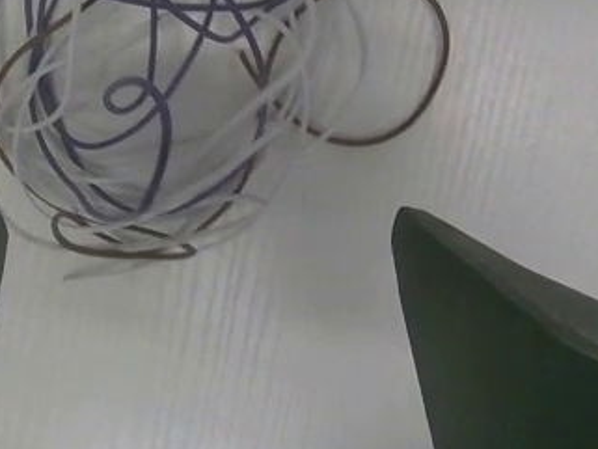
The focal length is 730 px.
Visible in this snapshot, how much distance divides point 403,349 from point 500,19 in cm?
10.9

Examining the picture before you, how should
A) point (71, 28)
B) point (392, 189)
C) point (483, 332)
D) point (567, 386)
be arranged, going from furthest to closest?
point (392, 189) → point (71, 28) → point (483, 332) → point (567, 386)

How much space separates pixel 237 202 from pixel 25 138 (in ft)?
0.239

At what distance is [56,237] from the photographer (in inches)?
9.36

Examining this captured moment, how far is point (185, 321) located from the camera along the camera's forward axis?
24.7 cm

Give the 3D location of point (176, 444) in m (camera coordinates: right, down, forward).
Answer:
(-0.043, 0.076, 0.259)

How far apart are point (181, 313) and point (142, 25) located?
9.6cm

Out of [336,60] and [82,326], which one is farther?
[82,326]

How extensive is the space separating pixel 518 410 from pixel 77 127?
17.1 centimetres

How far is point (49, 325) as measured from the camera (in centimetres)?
24.6

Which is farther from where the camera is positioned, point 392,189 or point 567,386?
point 392,189

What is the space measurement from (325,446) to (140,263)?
89 mm

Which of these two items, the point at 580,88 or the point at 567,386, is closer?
the point at 567,386

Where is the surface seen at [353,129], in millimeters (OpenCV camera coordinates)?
(17, -30, 230)

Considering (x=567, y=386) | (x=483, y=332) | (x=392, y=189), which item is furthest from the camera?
(x=392, y=189)

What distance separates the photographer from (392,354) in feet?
0.824

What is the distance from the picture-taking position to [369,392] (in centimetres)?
25.5

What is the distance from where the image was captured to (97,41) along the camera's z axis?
0.728 feet

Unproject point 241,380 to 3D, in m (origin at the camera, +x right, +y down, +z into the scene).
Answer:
(-0.020, 0.052, 0.253)

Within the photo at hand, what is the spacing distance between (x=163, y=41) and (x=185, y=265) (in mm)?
74

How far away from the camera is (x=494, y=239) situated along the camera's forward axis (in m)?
0.239

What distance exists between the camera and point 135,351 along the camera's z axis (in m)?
0.250

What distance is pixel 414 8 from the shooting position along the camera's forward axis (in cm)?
21.9
